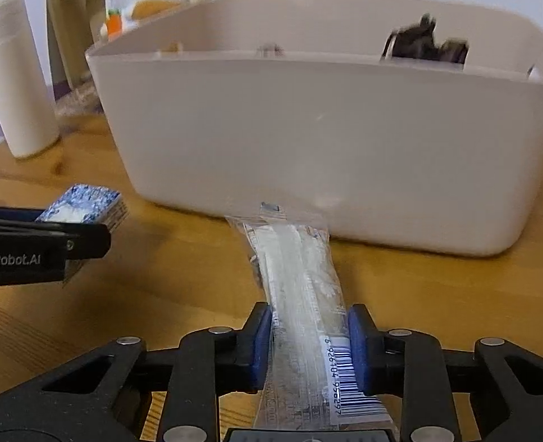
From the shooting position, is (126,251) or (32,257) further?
(126,251)

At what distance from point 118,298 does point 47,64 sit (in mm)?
539

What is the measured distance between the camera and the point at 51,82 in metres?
0.602

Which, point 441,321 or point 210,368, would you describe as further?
point 441,321

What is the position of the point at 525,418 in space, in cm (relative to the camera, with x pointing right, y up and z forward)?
(4.1, -3.3, 5.4)

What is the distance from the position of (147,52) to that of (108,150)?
0.123 meters

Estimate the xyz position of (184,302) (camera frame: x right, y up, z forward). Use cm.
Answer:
(-5.0, -4.6, 23.2)

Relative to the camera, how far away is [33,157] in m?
0.411

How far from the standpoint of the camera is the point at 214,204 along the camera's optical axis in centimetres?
26.7

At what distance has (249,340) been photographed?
103 millimetres

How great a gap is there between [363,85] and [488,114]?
57 millimetres

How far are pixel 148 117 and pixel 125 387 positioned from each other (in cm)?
19.2

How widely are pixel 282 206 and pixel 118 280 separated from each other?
0.113m

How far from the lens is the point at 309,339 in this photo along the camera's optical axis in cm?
13.3

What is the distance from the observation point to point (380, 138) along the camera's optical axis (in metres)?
0.189

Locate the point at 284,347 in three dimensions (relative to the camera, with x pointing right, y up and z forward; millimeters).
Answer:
(4, -41, 132)

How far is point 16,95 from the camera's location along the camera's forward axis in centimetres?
37.0

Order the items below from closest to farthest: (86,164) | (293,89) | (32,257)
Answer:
(32,257) → (293,89) → (86,164)

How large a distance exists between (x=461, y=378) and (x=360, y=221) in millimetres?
154

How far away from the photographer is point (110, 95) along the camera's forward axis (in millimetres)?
238

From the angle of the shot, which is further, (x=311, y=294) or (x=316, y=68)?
(x=316, y=68)

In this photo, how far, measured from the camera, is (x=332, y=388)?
4.59 inches

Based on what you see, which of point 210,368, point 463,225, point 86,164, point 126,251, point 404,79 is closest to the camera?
point 210,368
